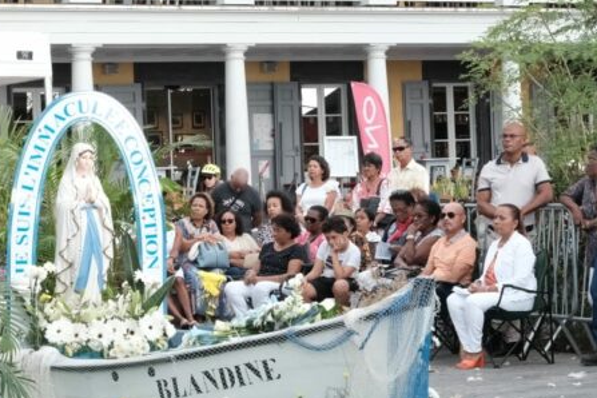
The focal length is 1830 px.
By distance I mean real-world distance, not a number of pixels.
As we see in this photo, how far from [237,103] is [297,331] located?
16.9 m

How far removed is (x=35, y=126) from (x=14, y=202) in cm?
45

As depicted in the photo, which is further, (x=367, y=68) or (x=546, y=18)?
(x=367, y=68)

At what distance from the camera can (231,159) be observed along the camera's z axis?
23973 mm

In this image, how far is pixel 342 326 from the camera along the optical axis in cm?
753

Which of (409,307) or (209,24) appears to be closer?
(409,307)

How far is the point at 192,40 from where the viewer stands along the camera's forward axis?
2422 centimetres

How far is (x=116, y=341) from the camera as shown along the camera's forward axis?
341 inches

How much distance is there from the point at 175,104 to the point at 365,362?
19776 millimetres

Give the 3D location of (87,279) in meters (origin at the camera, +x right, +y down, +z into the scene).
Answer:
(-1.21, 0.47, 10.56)

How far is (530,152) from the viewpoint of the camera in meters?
15.2

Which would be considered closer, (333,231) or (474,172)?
(333,231)

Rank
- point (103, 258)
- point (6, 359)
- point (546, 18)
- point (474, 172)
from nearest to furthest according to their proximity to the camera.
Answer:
point (6, 359)
point (103, 258)
point (546, 18)
point (474, 172)

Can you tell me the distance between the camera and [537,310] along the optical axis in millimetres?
14646

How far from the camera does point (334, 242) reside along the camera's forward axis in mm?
15411

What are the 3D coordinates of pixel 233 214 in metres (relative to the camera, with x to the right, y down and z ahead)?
(-0.59, 0.14, 16.58)

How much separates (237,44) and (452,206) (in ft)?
33.7

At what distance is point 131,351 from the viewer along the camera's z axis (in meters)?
8.61

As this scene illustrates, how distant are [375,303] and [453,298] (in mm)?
7073

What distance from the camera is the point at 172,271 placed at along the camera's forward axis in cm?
1445

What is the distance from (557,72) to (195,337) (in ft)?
39.1

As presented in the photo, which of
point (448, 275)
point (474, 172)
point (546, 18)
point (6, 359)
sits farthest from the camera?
point (474, 172)

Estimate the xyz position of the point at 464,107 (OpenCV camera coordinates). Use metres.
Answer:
(2.59, -1.43, 28.50)
